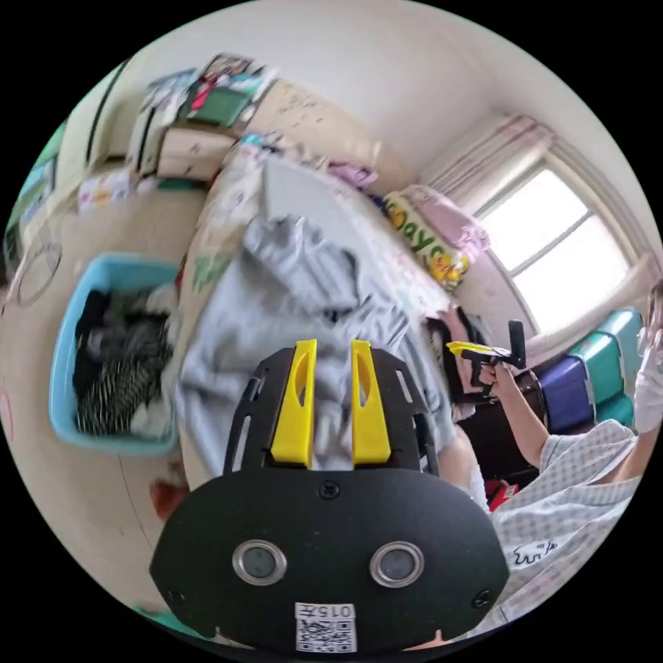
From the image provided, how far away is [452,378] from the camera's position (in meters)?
0.661

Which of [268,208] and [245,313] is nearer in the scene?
[245,313]

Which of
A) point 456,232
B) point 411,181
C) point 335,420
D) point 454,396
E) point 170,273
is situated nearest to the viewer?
point 335,420

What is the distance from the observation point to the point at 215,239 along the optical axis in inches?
14.96

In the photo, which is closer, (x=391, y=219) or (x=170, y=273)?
(x=170, y=273)

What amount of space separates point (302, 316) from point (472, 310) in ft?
6.181

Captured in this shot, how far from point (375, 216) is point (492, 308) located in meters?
1.368

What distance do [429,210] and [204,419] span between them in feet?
6.071

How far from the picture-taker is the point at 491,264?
147.2 cm

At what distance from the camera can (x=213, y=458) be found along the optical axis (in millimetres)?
192

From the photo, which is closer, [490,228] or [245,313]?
[245,313]

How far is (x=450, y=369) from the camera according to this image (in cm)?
67.8

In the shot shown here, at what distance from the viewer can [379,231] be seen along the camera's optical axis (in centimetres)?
115.9

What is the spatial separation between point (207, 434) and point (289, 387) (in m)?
0.208

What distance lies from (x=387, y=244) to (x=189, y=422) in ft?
4.023

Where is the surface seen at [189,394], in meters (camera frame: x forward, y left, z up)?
(0.209, 0.190, -0.073)

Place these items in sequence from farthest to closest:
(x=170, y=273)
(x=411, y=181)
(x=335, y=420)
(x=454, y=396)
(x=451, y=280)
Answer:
1. (x=411, y=181)
2. (x=451, y=280)
3. (x=454, y=396)
4. (x=170, y=273)
5. (x=335, y=420)

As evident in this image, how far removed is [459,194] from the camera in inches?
57.42

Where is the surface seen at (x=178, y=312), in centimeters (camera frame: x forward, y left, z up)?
(28.4, 27.9, 4.7)

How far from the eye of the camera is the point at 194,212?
0.907 m

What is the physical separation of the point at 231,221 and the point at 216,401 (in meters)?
0.481

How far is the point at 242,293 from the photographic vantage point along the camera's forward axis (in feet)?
1.093

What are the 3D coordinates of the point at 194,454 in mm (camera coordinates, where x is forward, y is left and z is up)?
(193, 186, -156)
